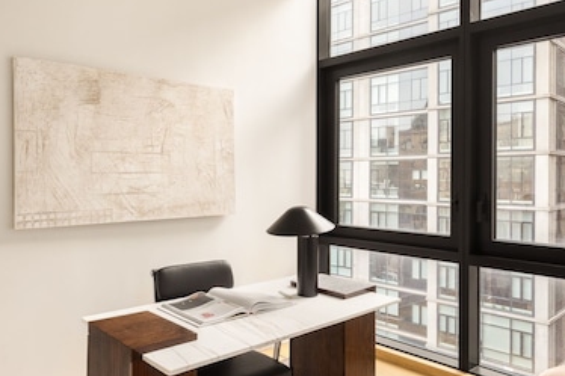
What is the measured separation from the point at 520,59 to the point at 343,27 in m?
1.42

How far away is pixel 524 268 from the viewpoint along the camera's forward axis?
120 inches

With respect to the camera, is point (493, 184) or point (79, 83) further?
point (493, 184)

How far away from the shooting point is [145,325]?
1839 mm

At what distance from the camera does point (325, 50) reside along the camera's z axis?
13.6 ft

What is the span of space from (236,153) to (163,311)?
1.62m

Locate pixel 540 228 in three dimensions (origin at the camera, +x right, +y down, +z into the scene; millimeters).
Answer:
(1495, 247, 3091)

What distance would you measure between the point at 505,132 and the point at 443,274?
101cm

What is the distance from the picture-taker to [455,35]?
3.32 meters

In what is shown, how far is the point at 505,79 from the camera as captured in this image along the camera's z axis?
10.6 ft

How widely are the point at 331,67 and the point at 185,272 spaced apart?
2333mm

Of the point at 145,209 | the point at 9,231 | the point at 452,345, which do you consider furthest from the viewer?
the point at 452,345

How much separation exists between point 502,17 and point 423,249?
1.51m

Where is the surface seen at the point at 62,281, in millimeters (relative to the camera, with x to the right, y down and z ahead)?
(-1216, 517, 2557)

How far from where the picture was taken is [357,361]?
7.93 feet

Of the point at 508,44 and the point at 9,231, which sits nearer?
the point at 9,231

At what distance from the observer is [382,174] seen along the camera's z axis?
12.7 ft

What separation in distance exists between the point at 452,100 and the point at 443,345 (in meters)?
1.66

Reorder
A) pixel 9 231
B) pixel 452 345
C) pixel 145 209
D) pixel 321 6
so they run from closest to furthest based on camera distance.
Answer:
pixel 9 231, pixel 145 209, pixel 452 345, pixel 321 6

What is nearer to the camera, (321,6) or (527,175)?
(527,175)

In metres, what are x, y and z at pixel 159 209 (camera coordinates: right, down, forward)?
(-0.77, 0.13, 2.95)

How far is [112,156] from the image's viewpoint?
2.71 meters

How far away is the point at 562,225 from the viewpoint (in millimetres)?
3020
